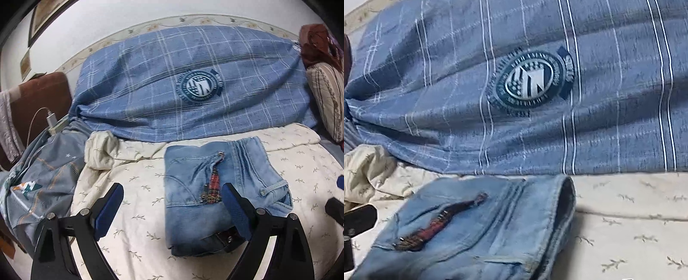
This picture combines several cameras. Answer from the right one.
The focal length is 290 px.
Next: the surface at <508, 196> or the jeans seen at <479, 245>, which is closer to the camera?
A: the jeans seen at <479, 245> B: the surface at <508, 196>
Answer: A
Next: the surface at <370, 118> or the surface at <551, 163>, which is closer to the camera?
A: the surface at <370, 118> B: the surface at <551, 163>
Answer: B
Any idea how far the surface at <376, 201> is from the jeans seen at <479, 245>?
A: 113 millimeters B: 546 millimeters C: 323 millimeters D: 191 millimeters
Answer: C
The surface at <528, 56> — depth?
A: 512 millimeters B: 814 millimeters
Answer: A
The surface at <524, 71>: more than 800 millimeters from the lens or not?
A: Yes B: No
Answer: B
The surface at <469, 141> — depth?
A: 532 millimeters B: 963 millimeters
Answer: A
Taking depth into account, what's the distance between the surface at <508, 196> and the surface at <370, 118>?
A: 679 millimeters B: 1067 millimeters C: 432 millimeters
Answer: C
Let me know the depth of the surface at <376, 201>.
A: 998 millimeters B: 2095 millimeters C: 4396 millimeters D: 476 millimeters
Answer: D
